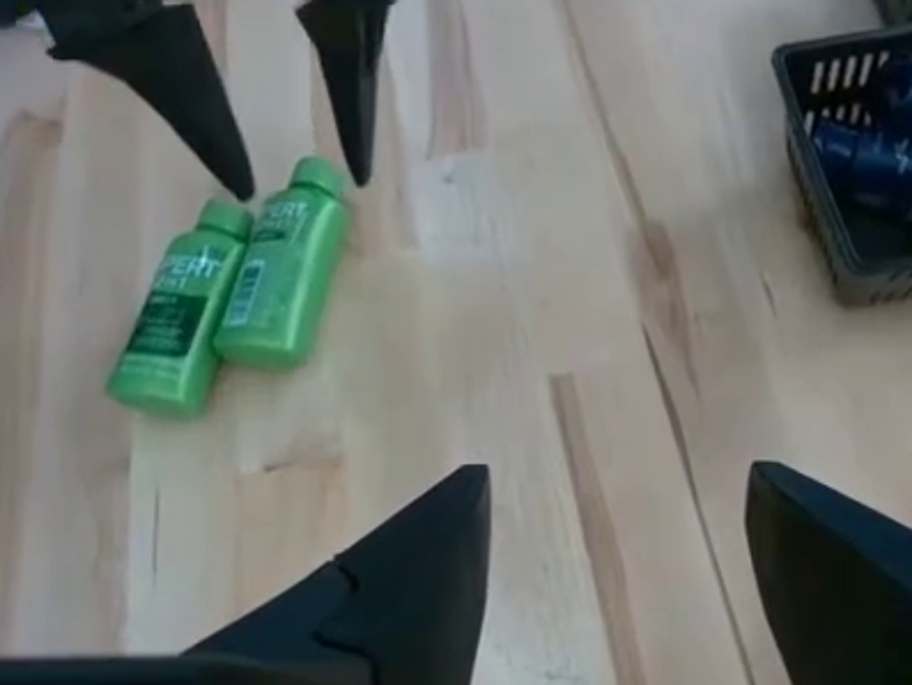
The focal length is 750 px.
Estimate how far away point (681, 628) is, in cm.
26.5
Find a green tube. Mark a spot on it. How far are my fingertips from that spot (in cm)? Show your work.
Where the fingertips would meet: at (637, 507), depth ≈ 10.9 cm
Green tube: at (299, 240), depth ≈ 31.8 cm
Forward = object depth − fingertip depth = 31.8 − 10.9 = 20.9 cm
Right of the fingertips ≈ -12.3 cm
Down from the fingertips ≈ -7.7 cm
Distance = √(forward² + right² + down²) = √(20.9² + (-12.3)² + (-7.7)²) = 25.4 cm
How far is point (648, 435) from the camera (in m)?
0.296
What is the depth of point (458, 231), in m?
0.345
